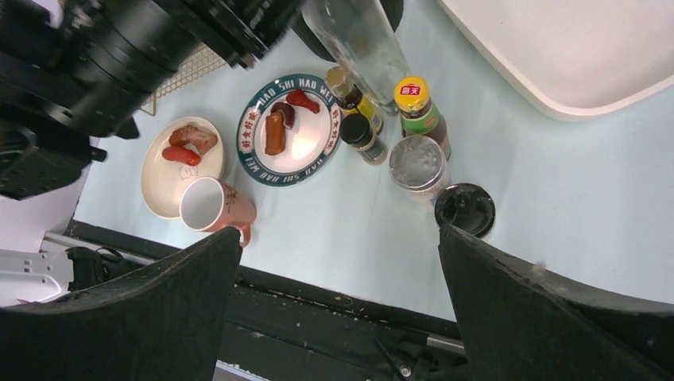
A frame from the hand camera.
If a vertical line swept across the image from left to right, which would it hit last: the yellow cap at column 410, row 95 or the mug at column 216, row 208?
the yellow cap
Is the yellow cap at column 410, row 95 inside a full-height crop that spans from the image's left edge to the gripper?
no
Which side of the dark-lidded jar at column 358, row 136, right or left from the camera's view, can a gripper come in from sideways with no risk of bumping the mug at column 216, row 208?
right
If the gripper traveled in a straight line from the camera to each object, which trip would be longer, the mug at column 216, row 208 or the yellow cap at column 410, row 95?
the mug
